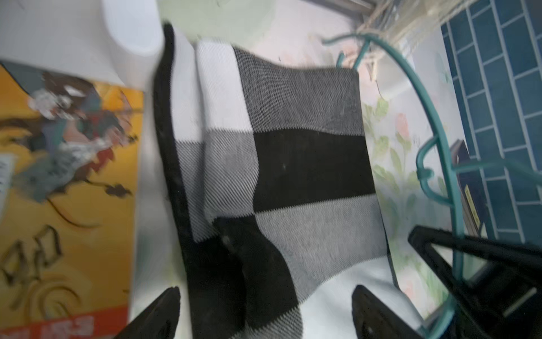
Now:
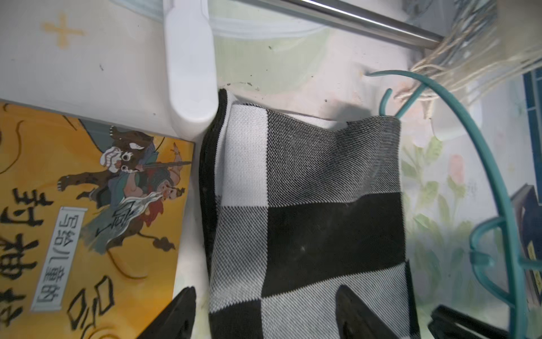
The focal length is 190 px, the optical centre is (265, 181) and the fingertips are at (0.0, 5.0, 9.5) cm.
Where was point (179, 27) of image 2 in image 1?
out of view
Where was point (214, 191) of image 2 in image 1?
[172, 135]
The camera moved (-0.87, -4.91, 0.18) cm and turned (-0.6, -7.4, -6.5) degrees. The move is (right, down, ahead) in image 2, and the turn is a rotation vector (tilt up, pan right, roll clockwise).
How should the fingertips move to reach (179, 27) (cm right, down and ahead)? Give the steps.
Same point in image 1: out of view, so can't triangulate
Depth: about 13.0 cm
Right of the camera: about -5.8 cm
Down from the camera: about -9.9 cm
From the fingertips = (right, down, depth) - fingertips = (-5.8, -9.9, 13.0) - (0.0, 5.0, 9.5) = (-5.8, -14.9, 3.5) cm
If I closed now, would that point be between the fingertips? no
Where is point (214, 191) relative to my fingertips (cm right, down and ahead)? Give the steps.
Same point in image 1: (172, 135)
Lens distortion: small
With the camera's turn undone = (172, 135) rotated by (0.6, 7.4, 6.5) degrees = (206, 127)
Parallax in y = 127 - 191 = -64 px
Pixels from centre = 127 - 181 = -54 px
Depth = (focal length * move down - pixels from centre * move ahead) / parallax = (190 * (-4.91) - (-54) * 0.18) / (-64) = (-932.9 - (-9.72)) / (-64) = -923.18 / (-64) = 14.4 cm
Right of the camera = (x - centre x) * depth / focal length = (214 - 265) * 14.4 / 190 = -3.9 cm
Down from the camera = (y - centre y) * depth / focal length = (191 - 181) * 14.4 / 190 = 0.8 cm
From the fingertips = (right, down, depth) - fingertips = (-3.9, 0.8, 14.4) - (0.0, 5.0, 9.5) = (-3.9, -4.2, 4.9) cm
If I closed now, would that point be between the fingertips? no
